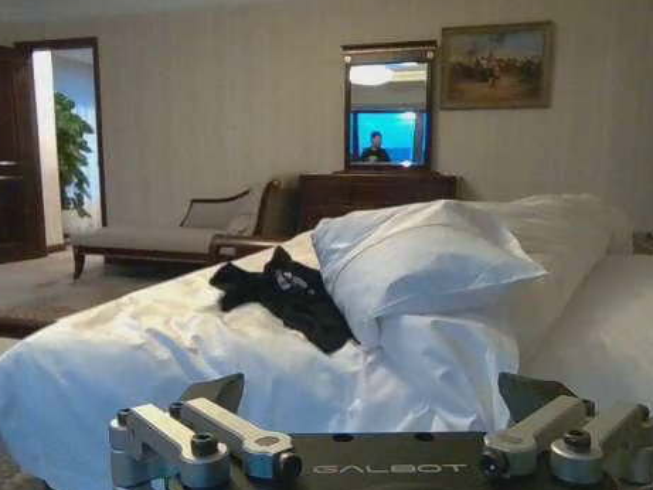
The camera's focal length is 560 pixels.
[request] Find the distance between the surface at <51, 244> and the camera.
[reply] Roughly 5.74 m
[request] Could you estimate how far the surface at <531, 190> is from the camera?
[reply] Roughly 4.09 m
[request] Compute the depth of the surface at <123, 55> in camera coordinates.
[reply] Roughly 4.96 m
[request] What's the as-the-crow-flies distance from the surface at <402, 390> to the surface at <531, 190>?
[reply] Roughly 3.61 m
